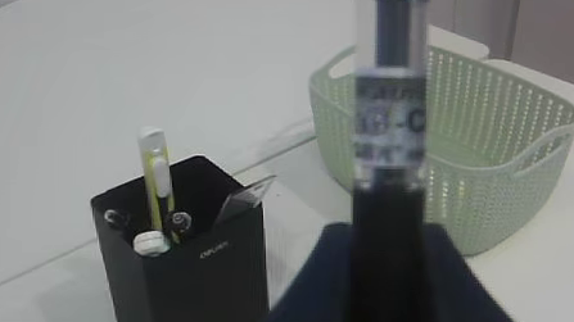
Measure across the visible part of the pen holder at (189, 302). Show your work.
True size ≈ 9.7 cm
Opposite edges: (109, 288), (263, 254)
Size in pixels = √((263 - 109)² + (288 - 254)²) = 158 px
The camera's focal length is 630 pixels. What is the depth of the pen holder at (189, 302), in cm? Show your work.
Depth = focal length · true size / size in pixels = 630 · 9.7 / 158 = 38.7 cm
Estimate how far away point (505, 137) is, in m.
0.57
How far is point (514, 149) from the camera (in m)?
0.56
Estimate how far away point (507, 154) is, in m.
0.57
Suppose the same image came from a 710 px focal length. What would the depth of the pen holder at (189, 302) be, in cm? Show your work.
Depth = focal length · true size / size in pixels = 710 · 9.7 / 158 = 43.6 cm
